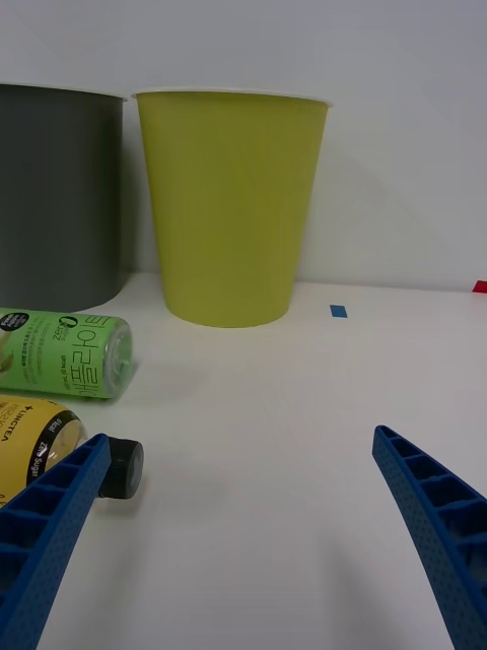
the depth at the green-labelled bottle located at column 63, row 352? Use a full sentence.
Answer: The green-labelled bottle located at column 63, row 352 has a depth from the camera of 285 mm.
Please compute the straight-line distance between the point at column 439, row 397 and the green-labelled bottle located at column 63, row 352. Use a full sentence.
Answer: The distance from the point at column 439, row 397 to the green-labelled bottle located at column 63, row 352 is 309 mm.
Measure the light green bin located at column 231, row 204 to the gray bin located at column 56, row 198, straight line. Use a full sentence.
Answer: The segment joining the light green bin located at column 231, row 204 and the gray bin located at column 56, row 198 has a length of 181 mm.
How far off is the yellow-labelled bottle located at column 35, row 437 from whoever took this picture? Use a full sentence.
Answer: Looking through the camera, the yellow-labelled bottle located at column 35, row 437 is about 194 mm away.
